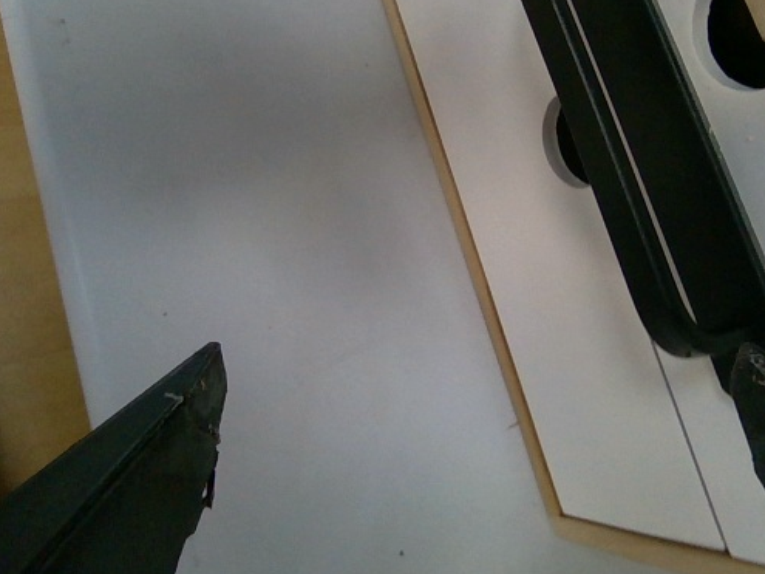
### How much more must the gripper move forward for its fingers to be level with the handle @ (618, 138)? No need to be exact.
10 cm

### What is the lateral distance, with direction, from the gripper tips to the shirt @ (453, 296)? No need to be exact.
I don't see the shirt anywhere in the frame.

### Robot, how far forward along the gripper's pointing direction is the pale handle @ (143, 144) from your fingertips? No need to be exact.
I don't see the pale handle anywhere in the frame.

